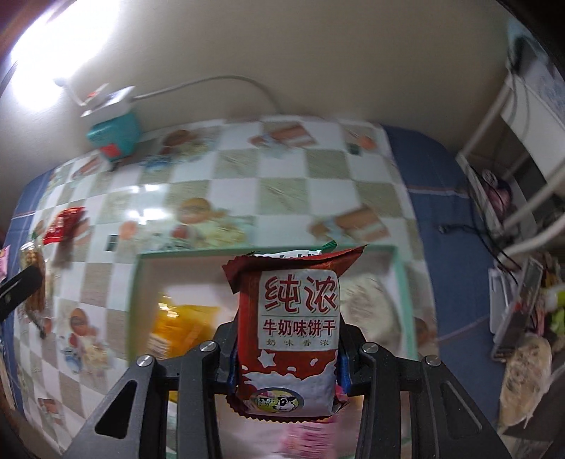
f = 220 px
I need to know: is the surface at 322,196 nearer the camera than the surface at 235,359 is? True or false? False.
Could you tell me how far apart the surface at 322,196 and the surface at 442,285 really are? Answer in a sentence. The direct distance between the surface at 322,196 and the surface at 442,285 works out to 20.4 centimeters.
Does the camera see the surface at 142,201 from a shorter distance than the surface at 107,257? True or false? False.
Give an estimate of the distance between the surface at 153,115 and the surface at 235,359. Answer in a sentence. Measured point to point, the surface at 153,115 and the surface at 235,359 are 43.1 centimeters apart.
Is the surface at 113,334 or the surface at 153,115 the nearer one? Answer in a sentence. Between the surface at 113,334 and the surface at 153,115, the one more in the foreground is the surface at 113,334.
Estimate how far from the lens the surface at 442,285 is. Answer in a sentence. Along the camera's viewing axis, the surface at 442,285 is 23.3 centimeters out.
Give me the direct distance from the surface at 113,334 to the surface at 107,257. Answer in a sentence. Measured point to point, the surface at 113,334 and the surface at 107,257 are 10.5 centimeters apart.
